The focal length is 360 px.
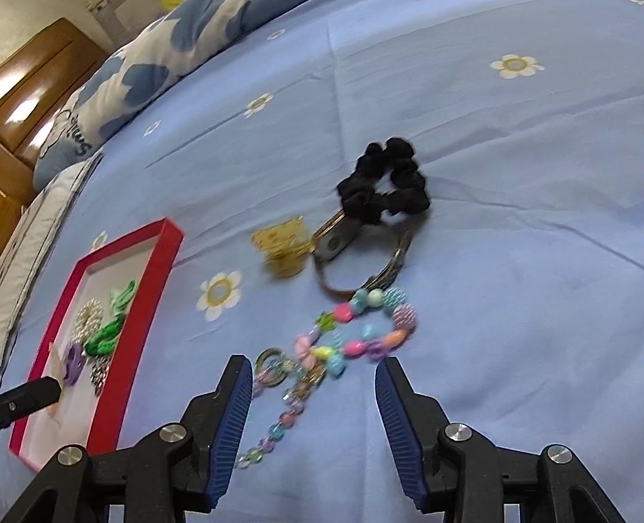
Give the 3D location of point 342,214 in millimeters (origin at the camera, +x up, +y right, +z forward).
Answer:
(31, 14, 236)

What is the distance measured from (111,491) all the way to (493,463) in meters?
0.09

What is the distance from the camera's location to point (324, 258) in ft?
0.79

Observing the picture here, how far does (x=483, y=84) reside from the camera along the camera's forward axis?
0.27m

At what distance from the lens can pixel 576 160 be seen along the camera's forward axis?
0.615ft

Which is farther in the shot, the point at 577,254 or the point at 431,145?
the point at 431,145

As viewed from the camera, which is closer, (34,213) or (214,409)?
(214,409)

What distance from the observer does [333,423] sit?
17.3 centimetres

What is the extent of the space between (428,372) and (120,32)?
1976 millimetres

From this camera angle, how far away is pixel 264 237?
255 millimetres

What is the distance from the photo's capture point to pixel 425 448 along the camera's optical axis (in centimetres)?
7.1

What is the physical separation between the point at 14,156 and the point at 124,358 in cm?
119.9

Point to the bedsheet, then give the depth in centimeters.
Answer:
(562, 164), 19.2 centimeters

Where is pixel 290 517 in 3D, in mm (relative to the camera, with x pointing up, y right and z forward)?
(-129, -15, 147)

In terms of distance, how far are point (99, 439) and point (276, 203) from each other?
0.25 meters

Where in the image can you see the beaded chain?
(330, 356)

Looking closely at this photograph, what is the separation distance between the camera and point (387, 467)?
145 mm

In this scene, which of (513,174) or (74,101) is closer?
(513,174)

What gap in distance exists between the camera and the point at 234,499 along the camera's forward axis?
0.542 ft
